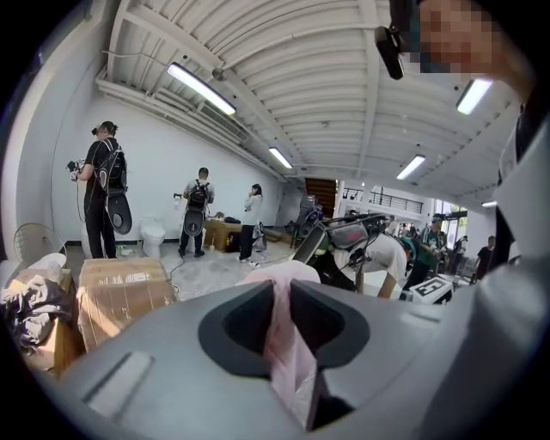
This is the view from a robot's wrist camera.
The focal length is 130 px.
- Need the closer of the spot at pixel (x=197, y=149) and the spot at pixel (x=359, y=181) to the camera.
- the spot at pixel (x=197, y=149)
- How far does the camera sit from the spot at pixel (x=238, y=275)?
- 1.94 metres
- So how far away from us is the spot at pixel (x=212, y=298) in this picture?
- 0.07 metres
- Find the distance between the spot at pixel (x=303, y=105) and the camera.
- 1.65 metres
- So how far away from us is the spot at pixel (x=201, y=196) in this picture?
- 1.96 metres
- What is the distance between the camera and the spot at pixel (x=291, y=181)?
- 5.15 metres
